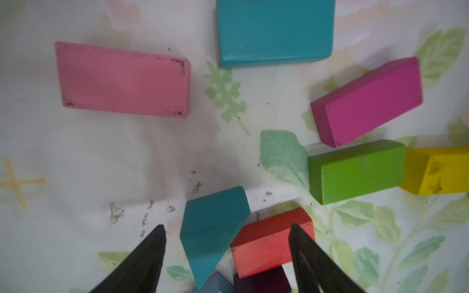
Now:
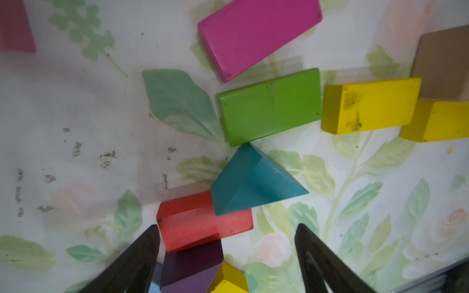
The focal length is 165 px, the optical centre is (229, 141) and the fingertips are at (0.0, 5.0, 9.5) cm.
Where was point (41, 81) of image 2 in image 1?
[186, 135]
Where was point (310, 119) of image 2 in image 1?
[392, 185]
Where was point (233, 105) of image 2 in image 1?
[331, 173]
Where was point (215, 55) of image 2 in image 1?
[331, 128]
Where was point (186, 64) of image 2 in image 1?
[295, 126]
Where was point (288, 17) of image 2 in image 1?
[393, 100]
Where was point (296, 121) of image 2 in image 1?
[379, 187]
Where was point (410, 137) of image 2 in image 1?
out of view
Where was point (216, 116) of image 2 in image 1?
[309, 169]
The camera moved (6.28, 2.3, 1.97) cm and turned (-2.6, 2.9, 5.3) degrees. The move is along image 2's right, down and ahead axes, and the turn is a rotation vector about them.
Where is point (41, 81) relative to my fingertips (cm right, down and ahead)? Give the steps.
Match in image 1: (186, 135)
Lens distortion: small
Corrected for the turn = (186, 135) rotated by (2.6, -2.9, -5.3) degrees = (176, 132)
Parallax in x = 176 - 41 = 135 px
Pixels from centre = 176 - 229 = -53 px
Depth = (focal length × move right - pixels from centre × move ahead) / parallax = (165 × 6.28 - (-53) × 1.97) / 135 = (1036.2 - (-104.41)) / 135 = 1140.61 / 135 = 8.4 cm
Right of the camera ≈ -9.7 cm
Down from the camera ≈ -2.9 cm
Offset = (right, down, depth) - fingertips = (-9.7, -2.9, 8.4) - (0.0, 5.0, 9.5) = (-9.7, -7.9, -1.1) cm
Would the fingertips close on that exact spot? no
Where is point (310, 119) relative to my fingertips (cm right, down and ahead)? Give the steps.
Match in image 1: (392, 185)
Lens distortion: small
Corrected for the turn = (392, 185) rotated by (2.6, -2.9, -5.3) degrees = (378, 161)
Parallax in x = 378 - 310 = 68 px
Pixels from centre = 378 - 229 = 149 px
Depth = (focal length × move right - pixels from centre × move ahead) / parallax = (165 × 6.28 - 149 × 1.97) / 68 = (1036.2 - 293.53) / 68 = 742.67 / 68 = 10.9 cm
Right of the camera = (x - centre x) × depth / focal length = (310 - 229) × 10.9 / 165 = 5.4 cm
Down from the camera = (y - centre y) × depth / focal length = (119 - 141) × 10.9 / 165 = -1.5 cm
Offset = (right, down, depth) - fingertips = (5.4, -1.5, 10.9) - (0.0, 5.0, 9.5) = (5.4, -6.5, 1.4) cm
Would the fingertips close on that exact spot? no
